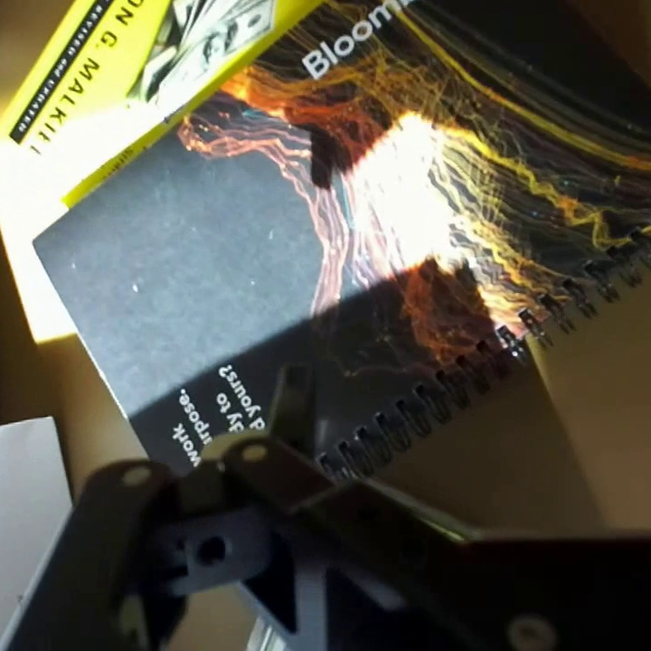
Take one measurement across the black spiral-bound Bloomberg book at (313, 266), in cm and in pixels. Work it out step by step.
Real span ≈ 22.6 cm
Endpoints: (121, 407), (609, 51)
Apparent span = √((609 - 121)² + (407 - 51)²) = 604 px
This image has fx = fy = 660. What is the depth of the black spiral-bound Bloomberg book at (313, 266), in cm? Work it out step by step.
Depth = focal length × real span / apparent span = 660 × 22.6 / 604 = 24.7 cm
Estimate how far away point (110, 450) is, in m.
0.327
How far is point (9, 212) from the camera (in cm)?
38.6
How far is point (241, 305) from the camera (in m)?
0.259
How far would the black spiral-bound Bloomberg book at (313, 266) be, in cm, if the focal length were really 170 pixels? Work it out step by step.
Depth = focal length × real span / apparent span = 170 × 22.6 / 604 = 6.4 cm
